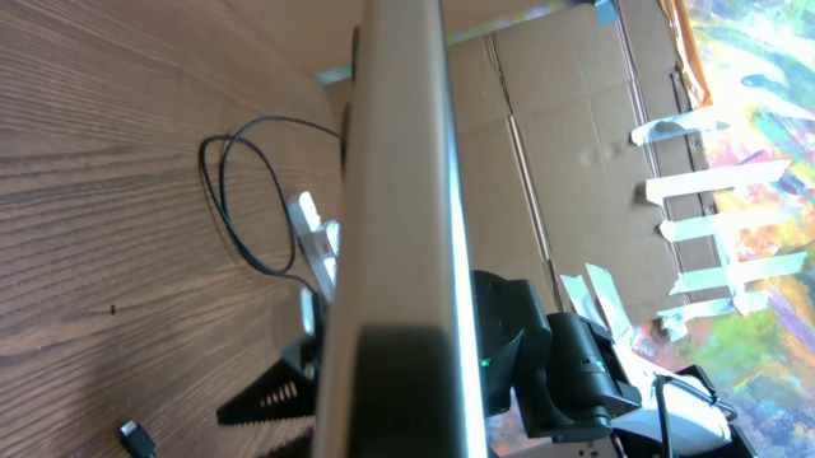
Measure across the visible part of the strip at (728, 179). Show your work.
Real span: about 33.1 cm
Edges: (646, 193), (783, 171)
Apparent span = sqrt((783 - 646)^2 + (193 - 171)^2) = 139 px
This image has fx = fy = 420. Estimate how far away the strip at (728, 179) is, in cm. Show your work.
Distance = focal length * real span / apparent span = 420 * 33.1 / 139 = 100.0 cm
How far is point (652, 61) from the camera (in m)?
1.00
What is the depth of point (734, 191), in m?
1.02
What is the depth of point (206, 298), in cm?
38.5
